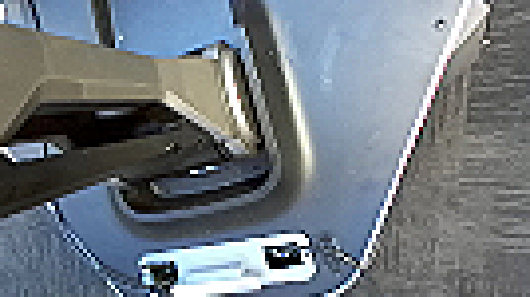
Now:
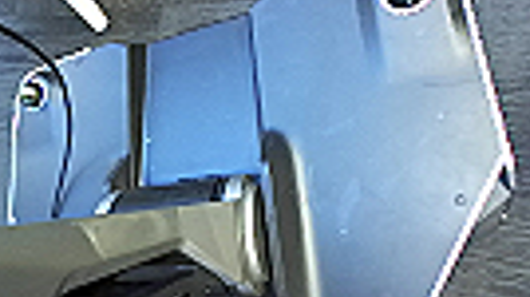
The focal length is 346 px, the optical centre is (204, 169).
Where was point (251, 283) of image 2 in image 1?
[242, 141]
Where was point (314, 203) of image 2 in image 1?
[295, 61]
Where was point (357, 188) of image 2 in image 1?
[336, 35]
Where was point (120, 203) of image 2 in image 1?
hidden
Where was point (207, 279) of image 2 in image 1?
[196, 133]
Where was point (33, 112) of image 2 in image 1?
out of view
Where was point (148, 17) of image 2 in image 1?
out of view
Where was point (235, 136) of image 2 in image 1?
[207, 13]
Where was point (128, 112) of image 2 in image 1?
[93, 10]
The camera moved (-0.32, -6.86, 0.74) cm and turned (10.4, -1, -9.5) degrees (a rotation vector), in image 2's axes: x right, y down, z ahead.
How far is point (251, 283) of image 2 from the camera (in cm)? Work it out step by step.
Same point in image 1: (242, 141)
Lens distortion: small
With the camera's turn undone = (242, 141) rotated by (-10.4, 1, 9.5) degrees = (247, 211)
Parallax in y = 211 - 283 = -72 px
Pixels from centre = 211 - 169 = 42 px
Depth = (focal length * move down - pixels from centre * move ahead) / parallax = (346 * (-6.86) - 42 * 0.74) / (-72) = (-2373.56 - 31.08) / (-72) = -2404.64 / (-72) = 33.4 cm
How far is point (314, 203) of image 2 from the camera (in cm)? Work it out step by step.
Same point in image 1: (295, 61)
Lens distortion: small
With the camera's turn undone = (295, 61) rotated by (-10.4, 1, 9.5) degrees = (309, 143)
Parallax in y = 143 - 203 = -60 px
Pixels from centre = 143 - 169 = -26 px
Depth = (focal length * move down - pixels from centre * move ahead) / parallax = (346 * (-6.86) - (-26) * 0.74) / (-60) = (-2373.56 - (-19.24)) / (-60) = -2354.32 / (-60) = 39.2 cm
